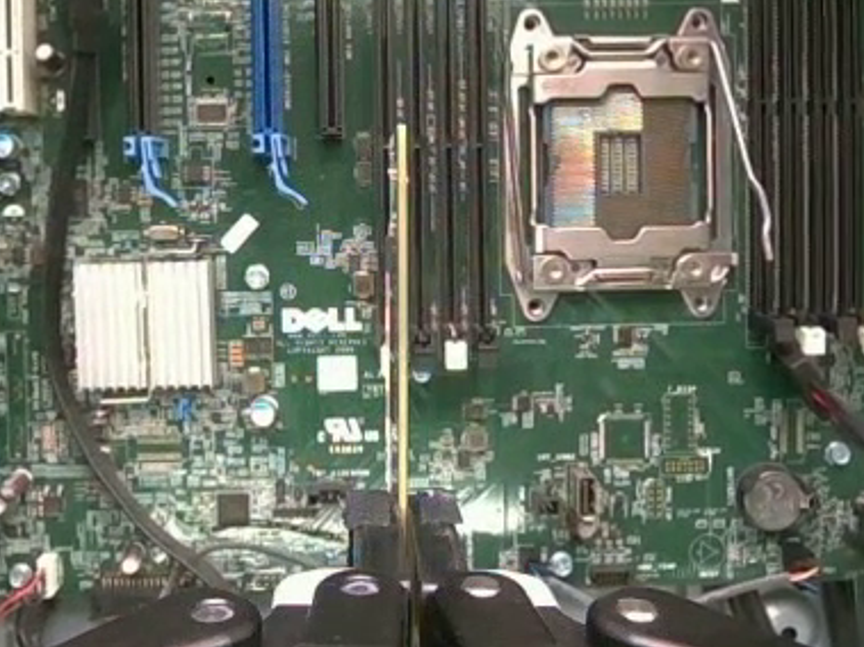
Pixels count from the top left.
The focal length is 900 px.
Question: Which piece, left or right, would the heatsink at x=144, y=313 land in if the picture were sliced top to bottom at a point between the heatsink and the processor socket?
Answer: left

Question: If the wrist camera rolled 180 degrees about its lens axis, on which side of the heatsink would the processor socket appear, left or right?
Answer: left

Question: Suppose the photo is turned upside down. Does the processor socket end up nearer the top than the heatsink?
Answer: no

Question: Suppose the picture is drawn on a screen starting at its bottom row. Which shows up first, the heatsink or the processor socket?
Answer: the heatsink

